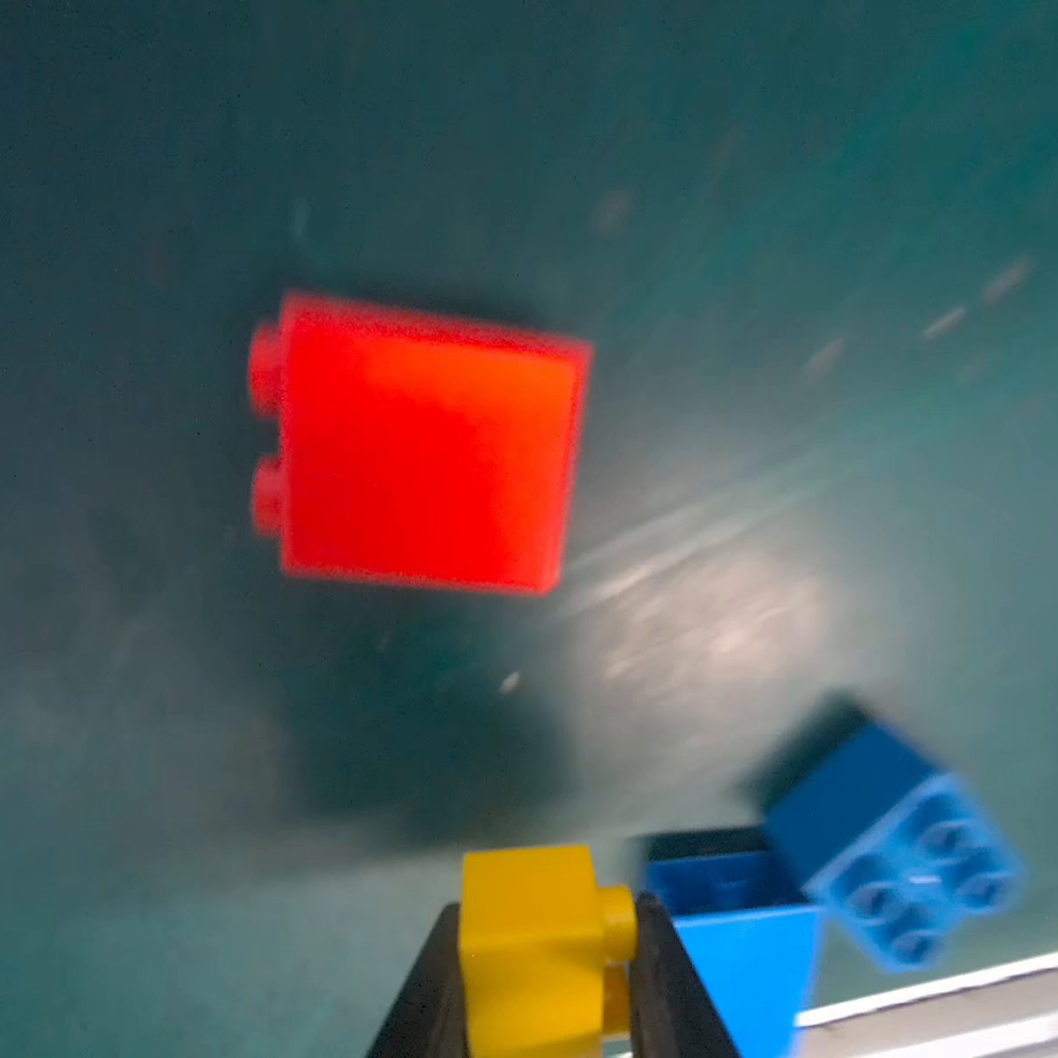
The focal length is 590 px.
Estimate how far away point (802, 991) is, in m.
0.120
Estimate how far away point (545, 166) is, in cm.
8.5
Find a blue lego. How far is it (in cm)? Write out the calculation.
Location: (887, 843)
Opposite edges: (829, 910), (965, 789)
Span in pixels = √((965 − 829)² + (910 − 789)²) = 182 px
Physical span ≈ 3.3 cm
Distance = focal length × physical span ÷ span in pixels = 590 × 3.3 ÷ 182 = 10.7 cm
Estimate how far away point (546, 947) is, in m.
0.079
